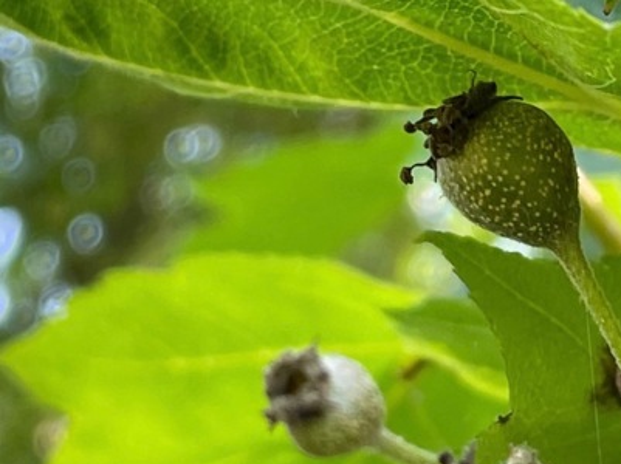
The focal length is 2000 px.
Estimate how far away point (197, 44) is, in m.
0.133
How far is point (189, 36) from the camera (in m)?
0.133
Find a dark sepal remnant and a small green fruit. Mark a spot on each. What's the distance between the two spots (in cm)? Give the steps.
Dark sepal remnant: pixel (451, 124), depth ≈ 11.9 cm
Small green fruit: pixel (504, 166), depth ≈ 11.7 cm
Difference across the image ≈ 0.4 cm
Depth difference = 11.9 − 11.7 = 0.2 cm
Total distance = √(difference across the image² + depth difference²) = √(0.4² + 0.2²) = 0.4 cm
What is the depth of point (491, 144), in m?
0.117
